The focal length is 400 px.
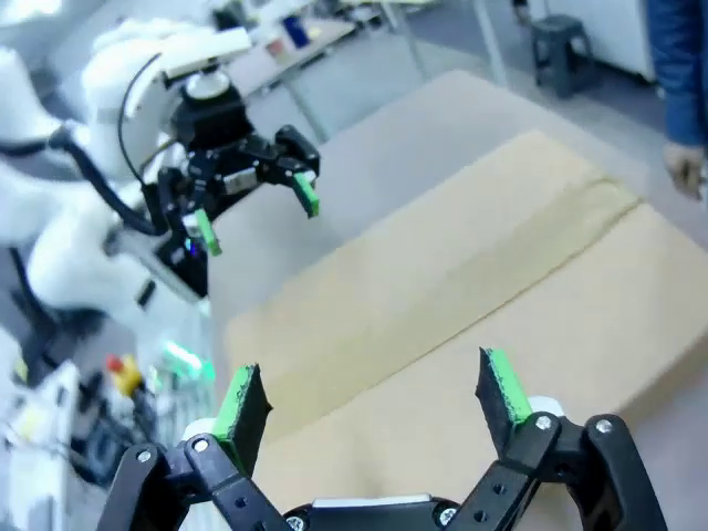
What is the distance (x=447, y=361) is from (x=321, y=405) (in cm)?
9.3

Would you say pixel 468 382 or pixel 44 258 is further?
pixel 44 258

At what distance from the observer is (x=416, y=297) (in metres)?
0.293

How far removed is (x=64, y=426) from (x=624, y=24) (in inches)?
106.32

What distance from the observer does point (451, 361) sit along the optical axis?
0.811 ft

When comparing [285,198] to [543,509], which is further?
[285,198]

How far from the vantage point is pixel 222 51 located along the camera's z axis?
0.309 meters

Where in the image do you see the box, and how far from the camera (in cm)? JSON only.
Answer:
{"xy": [486, 299], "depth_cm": 26.1}

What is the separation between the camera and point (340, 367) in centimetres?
28.6

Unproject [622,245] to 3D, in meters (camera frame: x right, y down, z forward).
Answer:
(0.179, -0.021, 0.228)

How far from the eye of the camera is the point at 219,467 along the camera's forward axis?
9.7 centimetres

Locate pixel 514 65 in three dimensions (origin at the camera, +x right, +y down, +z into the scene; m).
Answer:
(1.044, -1.363, 2.235)

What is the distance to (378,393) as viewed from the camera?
0.846 ft

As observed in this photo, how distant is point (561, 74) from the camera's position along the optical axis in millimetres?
1739

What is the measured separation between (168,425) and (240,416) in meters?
0.671

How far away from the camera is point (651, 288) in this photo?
0.201 meters

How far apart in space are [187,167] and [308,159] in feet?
0.384

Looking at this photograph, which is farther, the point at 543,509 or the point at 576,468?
the point at 543,509
